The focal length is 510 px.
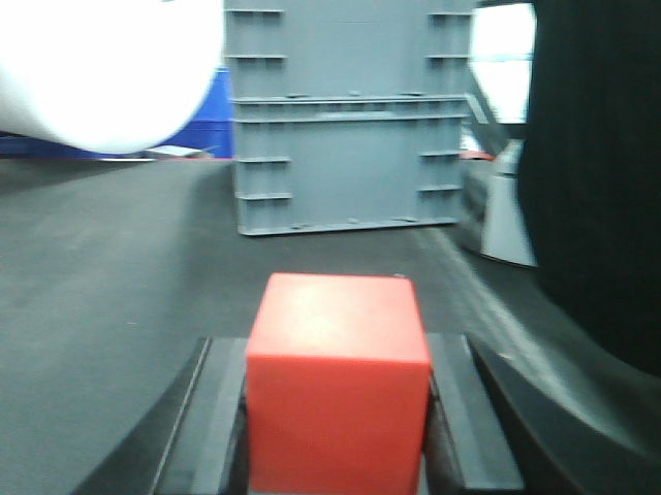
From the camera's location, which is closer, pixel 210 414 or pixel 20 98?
pixel 210 414

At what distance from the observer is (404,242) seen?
2.835 ft

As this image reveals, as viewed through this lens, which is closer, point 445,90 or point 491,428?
point 491,428

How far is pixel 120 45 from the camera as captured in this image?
1.20 metres

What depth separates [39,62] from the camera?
107.6cm

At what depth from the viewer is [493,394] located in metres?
0.09

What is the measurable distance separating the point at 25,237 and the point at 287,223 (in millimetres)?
445

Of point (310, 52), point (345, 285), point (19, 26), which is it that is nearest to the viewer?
point (345, 285)

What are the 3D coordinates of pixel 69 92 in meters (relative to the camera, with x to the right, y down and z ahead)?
(-0.579, -0.307, 1.141)

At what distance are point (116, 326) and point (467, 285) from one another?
46.3cm

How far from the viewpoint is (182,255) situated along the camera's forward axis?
813 mm

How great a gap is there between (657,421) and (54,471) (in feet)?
1.73

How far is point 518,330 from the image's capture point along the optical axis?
61.1 cm

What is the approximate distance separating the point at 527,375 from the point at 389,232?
0.42 metres

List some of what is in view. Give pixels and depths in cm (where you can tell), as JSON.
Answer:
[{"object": "black mass", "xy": [599, 175]}, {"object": "grey plastic crate", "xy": [346, 113], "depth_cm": 84.0}, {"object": "bright-red magnetic block", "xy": [338, 382], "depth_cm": 9.0}]

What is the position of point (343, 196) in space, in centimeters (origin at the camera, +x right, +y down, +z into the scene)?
(2.2, -5.9, 89.1)

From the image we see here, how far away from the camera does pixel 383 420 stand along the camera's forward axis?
94mm

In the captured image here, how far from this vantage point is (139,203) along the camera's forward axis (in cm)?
105.2
